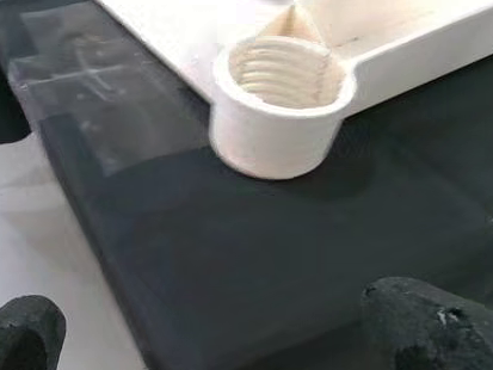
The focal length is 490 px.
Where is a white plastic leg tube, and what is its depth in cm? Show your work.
Position in the image: (294, 116)
Opposite edges: (214, 103), (341, 111)
Size in pixels = sqrt((341 - 214)^2 + (111 - 103)^2) = 127 px
Actual size: about 5.5 cm
Depth = focal length * actual size / size in pixels = 490 * 5.5 / 127 = 21.2 cm
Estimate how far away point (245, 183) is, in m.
0.216
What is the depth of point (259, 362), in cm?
17.5
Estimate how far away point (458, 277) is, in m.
0.206
